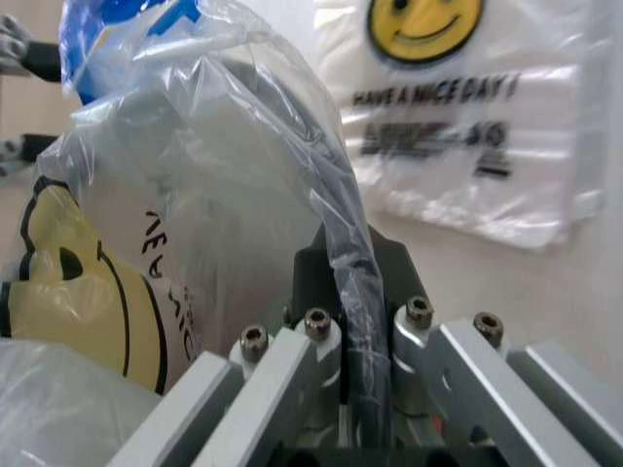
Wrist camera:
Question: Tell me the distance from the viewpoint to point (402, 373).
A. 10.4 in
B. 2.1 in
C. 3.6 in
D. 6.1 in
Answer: C.

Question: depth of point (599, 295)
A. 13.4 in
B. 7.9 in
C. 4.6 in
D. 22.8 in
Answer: A.

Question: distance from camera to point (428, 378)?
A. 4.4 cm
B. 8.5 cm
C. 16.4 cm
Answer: B.

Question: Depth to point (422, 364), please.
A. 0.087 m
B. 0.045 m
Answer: A.

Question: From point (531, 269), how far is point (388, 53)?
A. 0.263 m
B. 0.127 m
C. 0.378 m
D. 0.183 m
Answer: A.

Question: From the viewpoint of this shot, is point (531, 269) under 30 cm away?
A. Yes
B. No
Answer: B.

